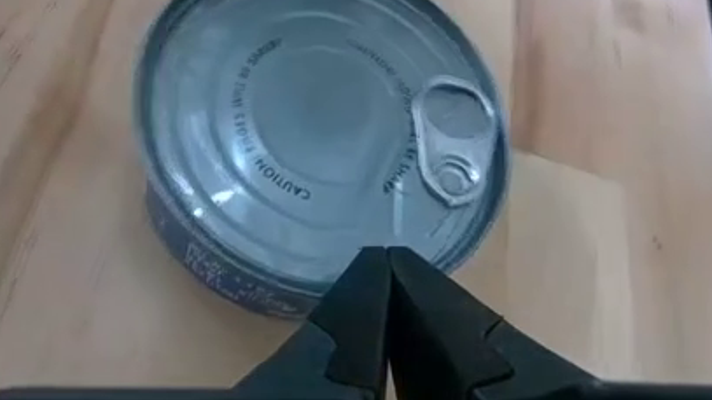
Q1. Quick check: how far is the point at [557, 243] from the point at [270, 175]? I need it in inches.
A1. ~3.5 inches

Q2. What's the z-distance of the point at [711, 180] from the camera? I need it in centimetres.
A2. ~18.6 centimetres

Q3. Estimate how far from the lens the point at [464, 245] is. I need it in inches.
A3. ~4.3 inches

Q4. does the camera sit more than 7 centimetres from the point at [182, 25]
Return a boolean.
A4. true

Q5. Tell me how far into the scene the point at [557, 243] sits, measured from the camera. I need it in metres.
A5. ~0.158 metres

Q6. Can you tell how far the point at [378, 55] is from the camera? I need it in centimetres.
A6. ~12.2 centimetres

